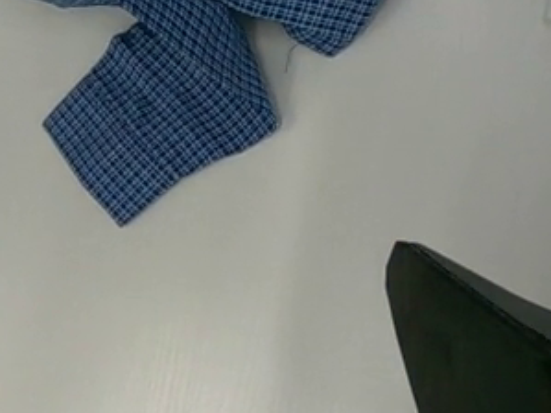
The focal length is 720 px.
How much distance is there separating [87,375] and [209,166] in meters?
0.161

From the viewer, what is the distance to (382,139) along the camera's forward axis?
0.466m

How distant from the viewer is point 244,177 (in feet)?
1.582

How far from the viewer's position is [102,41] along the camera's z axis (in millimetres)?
533

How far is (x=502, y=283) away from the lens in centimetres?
43.3

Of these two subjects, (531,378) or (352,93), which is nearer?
(531,378)

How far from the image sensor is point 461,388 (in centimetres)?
11.3

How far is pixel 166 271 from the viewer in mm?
481

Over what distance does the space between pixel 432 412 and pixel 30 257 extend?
43.1 cm

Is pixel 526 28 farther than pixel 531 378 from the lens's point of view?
Yes

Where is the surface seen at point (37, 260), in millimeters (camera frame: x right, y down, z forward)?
(-171, 39, 506)

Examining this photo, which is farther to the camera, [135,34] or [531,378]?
[135,34]

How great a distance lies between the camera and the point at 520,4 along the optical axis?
0.464 meters

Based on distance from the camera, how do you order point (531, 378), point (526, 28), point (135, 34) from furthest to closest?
1. point (135, 34)
2. point (526, 28)
3. point (531, 378)

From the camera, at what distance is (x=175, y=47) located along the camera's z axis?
0.458 metres

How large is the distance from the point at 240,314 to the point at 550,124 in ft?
0.719

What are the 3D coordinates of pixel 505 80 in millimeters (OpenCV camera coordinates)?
(140, -78, 457)

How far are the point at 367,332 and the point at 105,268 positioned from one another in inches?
7.09

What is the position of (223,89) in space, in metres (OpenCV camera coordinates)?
(-0.034, -0.076, 0.463)

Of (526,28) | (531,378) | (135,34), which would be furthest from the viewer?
(135,34)

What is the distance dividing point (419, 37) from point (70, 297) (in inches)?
11.50

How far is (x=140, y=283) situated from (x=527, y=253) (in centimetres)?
24.0

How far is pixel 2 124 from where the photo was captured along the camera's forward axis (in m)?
0.539
